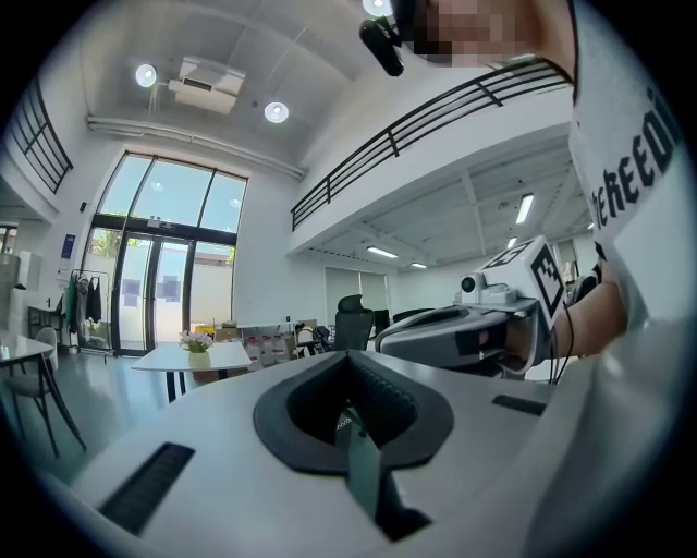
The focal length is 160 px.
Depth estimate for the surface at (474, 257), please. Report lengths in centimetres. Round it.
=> 472 cm.
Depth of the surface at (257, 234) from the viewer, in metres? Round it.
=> 3.55 m.
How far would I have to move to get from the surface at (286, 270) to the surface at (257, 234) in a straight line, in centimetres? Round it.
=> 112 cm.
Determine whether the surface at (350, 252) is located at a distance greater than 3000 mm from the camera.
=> Yes.
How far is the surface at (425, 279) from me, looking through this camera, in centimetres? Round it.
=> 585 cm.
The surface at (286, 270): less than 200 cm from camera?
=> No.
